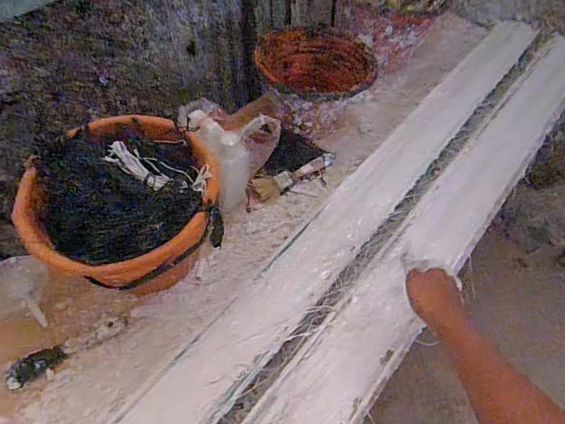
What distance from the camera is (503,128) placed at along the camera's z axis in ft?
3.041

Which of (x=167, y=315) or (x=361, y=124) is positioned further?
(x=361, y=124)

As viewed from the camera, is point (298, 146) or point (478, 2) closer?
point (298, 146)

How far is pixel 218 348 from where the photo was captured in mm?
585

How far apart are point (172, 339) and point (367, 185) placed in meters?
0.460

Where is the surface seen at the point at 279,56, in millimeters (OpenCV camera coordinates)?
(-6, -369, 935)

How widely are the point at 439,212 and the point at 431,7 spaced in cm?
53.8

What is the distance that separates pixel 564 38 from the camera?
44.96 inches

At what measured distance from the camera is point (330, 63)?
91.3 centimetres

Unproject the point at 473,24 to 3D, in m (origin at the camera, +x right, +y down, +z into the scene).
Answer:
(0.605, -0.593, 1.231)

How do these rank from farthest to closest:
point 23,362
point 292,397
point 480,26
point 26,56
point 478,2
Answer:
point 478,2, point 480,26, point 26,56, point 23,362, point 292,397

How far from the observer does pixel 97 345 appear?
0.628m

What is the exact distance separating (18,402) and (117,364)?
0.149 meters

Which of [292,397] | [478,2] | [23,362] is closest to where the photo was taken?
[292,397]

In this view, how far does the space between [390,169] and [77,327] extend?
643 millimetres

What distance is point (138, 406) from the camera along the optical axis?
1.790 feet

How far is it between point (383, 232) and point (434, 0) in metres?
0.617

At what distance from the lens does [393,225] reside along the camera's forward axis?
0.750 meters

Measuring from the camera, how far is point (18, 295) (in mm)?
636

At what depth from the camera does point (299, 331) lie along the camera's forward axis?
0.609 m

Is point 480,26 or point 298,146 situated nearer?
point 298,146

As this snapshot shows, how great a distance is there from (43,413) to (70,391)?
4.2cm

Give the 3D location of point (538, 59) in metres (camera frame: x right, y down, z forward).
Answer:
(0.727, -0.433, 1.102)
